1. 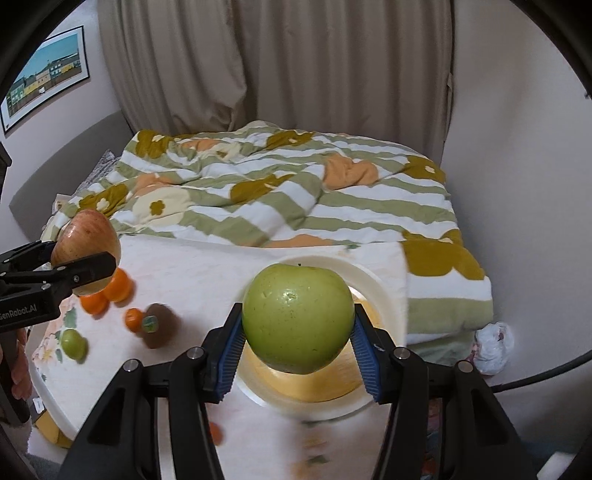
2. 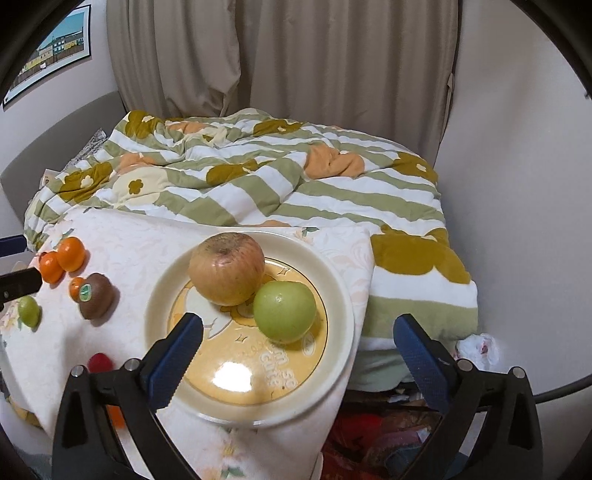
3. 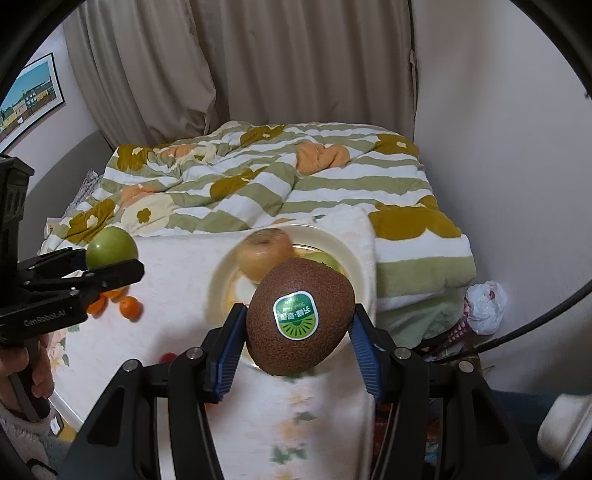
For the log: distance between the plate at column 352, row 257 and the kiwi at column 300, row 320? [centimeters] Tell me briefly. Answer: Around 19.8cm.
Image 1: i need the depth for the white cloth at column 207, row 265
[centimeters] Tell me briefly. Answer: Around 33.4cm.
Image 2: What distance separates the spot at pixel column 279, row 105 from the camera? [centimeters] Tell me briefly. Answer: About 113.3cm from the camera.
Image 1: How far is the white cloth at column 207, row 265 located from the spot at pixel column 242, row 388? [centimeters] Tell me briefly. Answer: Straight line: 20.2cm.
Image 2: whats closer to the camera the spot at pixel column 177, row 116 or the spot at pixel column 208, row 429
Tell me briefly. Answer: The spot at pixel column 208, row 429, it seems.
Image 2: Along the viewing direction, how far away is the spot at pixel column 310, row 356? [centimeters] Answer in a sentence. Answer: The depth is 18.9cm.
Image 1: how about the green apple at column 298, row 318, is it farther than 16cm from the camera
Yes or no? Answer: no
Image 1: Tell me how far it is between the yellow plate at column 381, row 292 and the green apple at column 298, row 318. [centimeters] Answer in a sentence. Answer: They're about 19.4cm apart.
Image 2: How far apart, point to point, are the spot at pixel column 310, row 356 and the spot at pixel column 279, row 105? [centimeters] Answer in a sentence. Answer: I get 135.3cm.
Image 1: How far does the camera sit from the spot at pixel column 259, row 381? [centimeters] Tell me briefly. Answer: Estimated at 21.2cm.
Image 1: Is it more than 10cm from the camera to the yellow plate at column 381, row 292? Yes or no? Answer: yes
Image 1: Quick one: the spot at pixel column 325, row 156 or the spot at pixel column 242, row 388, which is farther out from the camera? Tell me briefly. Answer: The spot at pixel column 325, row 156, I'd say.
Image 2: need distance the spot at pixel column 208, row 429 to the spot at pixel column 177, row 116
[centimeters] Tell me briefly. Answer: About 160.4cm apart.
